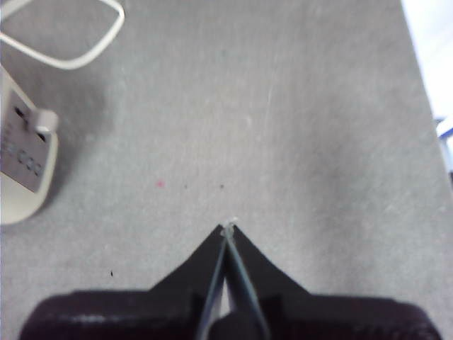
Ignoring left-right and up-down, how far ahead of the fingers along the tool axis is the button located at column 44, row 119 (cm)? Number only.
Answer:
22
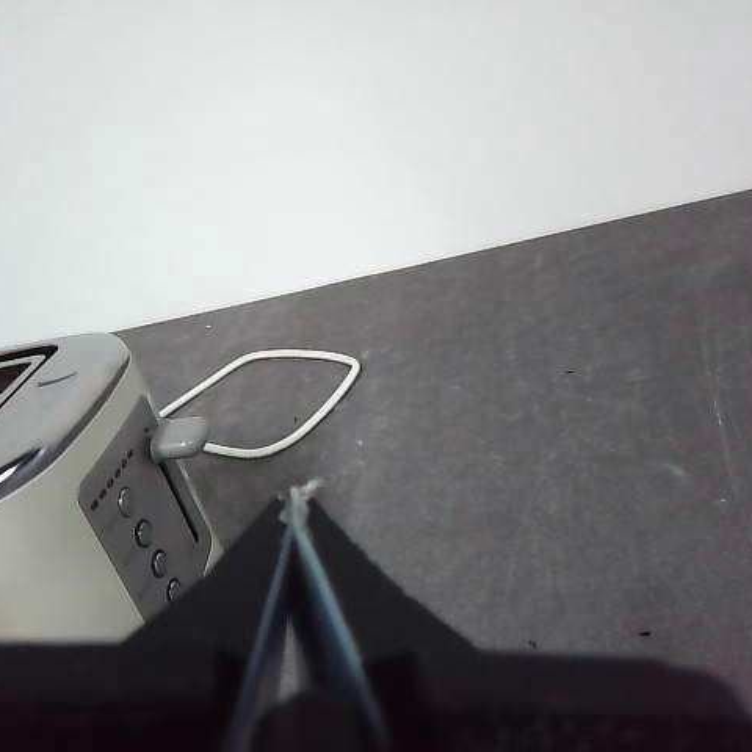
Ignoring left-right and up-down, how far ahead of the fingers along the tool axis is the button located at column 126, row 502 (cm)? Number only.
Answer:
18
